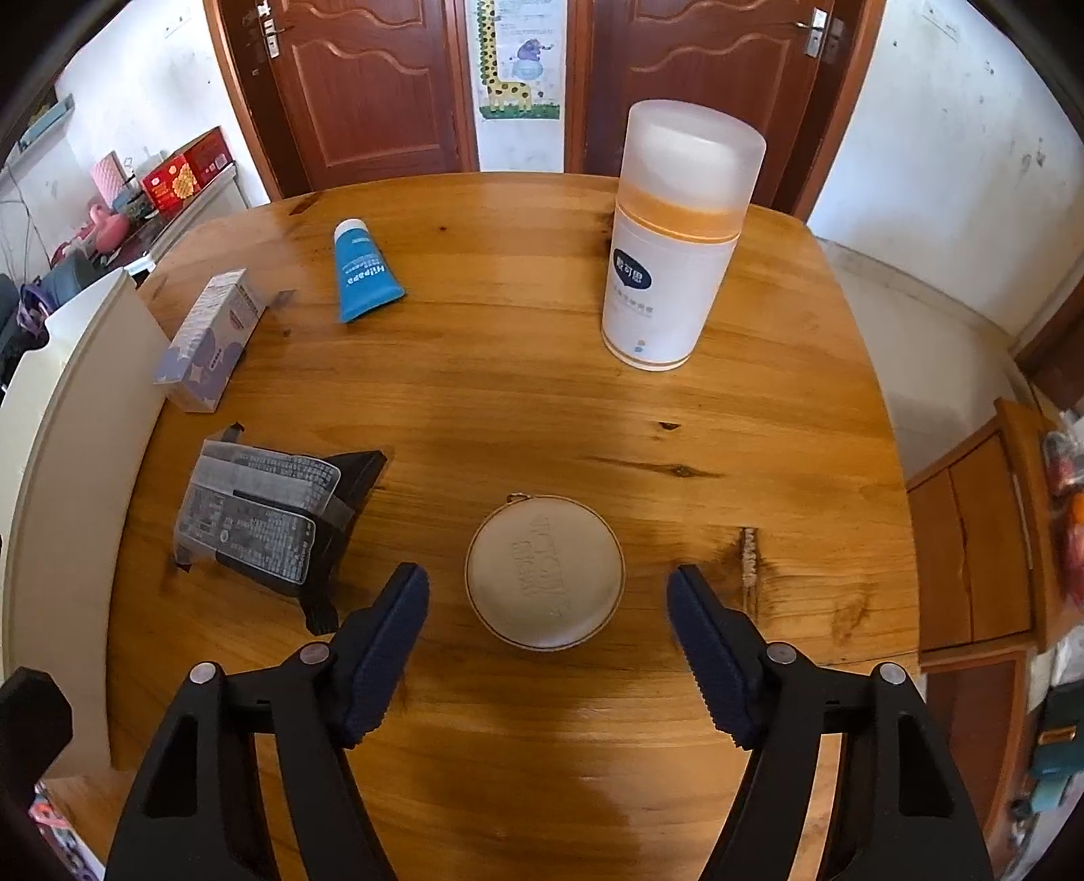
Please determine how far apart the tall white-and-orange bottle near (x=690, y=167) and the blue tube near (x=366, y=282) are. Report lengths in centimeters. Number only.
17.4
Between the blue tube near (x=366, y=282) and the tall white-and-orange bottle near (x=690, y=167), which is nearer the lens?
tall white-and-orange bottle
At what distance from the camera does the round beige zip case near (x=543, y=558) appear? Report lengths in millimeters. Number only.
133
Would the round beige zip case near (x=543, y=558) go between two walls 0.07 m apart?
Yes.
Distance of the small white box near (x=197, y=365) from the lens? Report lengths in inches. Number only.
6.3
